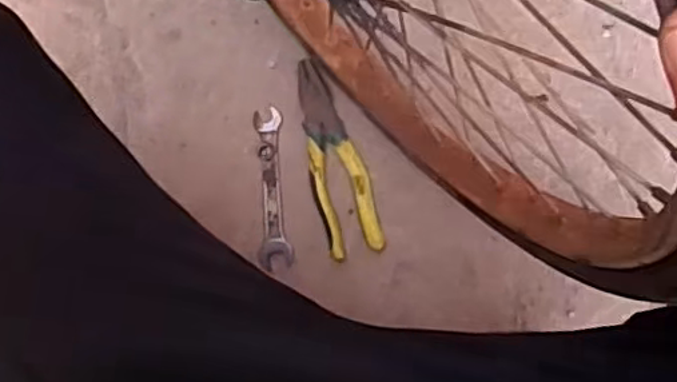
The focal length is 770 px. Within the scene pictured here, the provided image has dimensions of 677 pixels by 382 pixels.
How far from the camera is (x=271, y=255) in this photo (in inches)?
30.60

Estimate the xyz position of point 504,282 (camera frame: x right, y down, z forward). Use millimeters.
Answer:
(164, 90, 755)

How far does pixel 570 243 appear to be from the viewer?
0.518 metres

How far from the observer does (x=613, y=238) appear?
1.535ft

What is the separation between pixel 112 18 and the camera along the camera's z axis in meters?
0.799

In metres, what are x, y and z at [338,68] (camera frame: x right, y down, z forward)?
(0.000, -0.114, 0.711)

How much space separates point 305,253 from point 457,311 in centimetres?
16.3

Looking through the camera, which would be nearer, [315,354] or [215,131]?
[315,354]

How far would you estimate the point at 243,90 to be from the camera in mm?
774

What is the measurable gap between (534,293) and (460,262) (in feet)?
0.257

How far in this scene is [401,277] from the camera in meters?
0.771

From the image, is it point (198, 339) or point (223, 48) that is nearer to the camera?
point (198, 339)

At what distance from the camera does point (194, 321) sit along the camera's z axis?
48.3 centimetres

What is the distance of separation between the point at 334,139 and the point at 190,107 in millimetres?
156

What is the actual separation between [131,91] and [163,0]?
0.099 m

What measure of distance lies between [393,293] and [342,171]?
0.133 m

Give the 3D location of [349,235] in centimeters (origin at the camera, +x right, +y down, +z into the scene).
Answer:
(1.1, 4.5, 76.7)

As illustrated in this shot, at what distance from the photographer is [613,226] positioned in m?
0.469

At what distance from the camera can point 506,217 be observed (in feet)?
1.934

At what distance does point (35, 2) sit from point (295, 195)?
350 mm

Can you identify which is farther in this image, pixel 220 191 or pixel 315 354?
pixel 220 191
